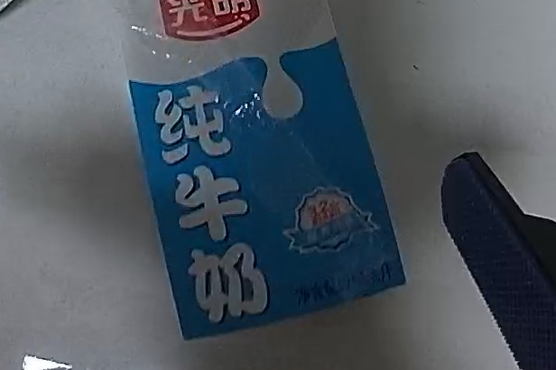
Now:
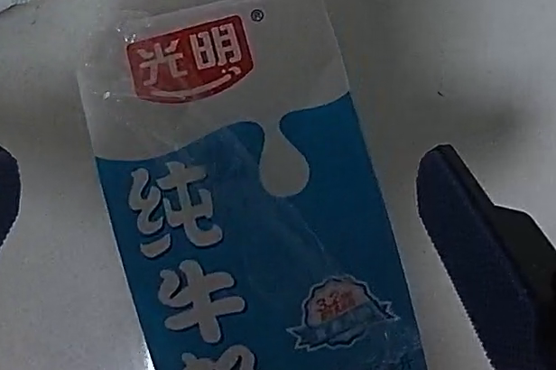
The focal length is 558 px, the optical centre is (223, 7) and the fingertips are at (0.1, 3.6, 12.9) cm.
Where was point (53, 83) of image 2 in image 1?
[86, 44]
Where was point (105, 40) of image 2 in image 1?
out of view
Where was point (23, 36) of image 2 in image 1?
[61, 6]
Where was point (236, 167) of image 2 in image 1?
[243, 93]
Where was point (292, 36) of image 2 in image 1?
out of view
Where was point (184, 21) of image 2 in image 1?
out of view
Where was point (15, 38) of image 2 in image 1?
[55, 7]
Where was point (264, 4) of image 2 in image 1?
out of view
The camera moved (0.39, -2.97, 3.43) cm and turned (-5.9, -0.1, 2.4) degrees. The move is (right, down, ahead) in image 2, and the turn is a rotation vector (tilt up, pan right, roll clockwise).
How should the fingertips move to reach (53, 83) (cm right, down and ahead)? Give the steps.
Match in image 1: (86, 44)
Lens distortion: small
Corrected for the turn = (86, 44) rotated by (5.9, 0.1, -2.4) degrees = (88, -8)
Parallax in y = -8 - 83 = -91 px
Pixels from centre = -8 - 7 = -15 px
Depth = (focal length · move down - pixels from centre · move ahead) / parallax = (558 · (-2.97) - (-15) · 3.43) / (-91) = (-1657.26 - (-51.45)) / (-91) = -1605.81 / (-91) = 17.6 cm
Right of the camera ≈ -5.6 cm
Down from the camera ≈ 2.5 cm
From the fingertips = (right, down, depth) - fingertips = (-5.6, 2.5, 17.6) - (0.1, 3.6, 12.9) = (-5.7, -1.1, 4.7) cm
Between the fingers? no
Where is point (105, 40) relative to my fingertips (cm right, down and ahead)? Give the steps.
Match in image 1: out of view, so can't triangulate
Estimated depth ≈ 13.5 cm
Right of the camera = (x - centre x) · depth / focal length = (105 - 223) · 13.5 / 558 = -2.9 cm
Down from the camera = (y - centre y) · depth / focal length = (40 - 7) · 13.5 / 558 = 0.8 cm
From the fingertips = (right, down, depth) - fingertips = (-2.9, 0.8, 13.5) - (0.1, 3.6, 12.9) = (-3.0, -2.8, 0.6) cm
Between the fingers? no
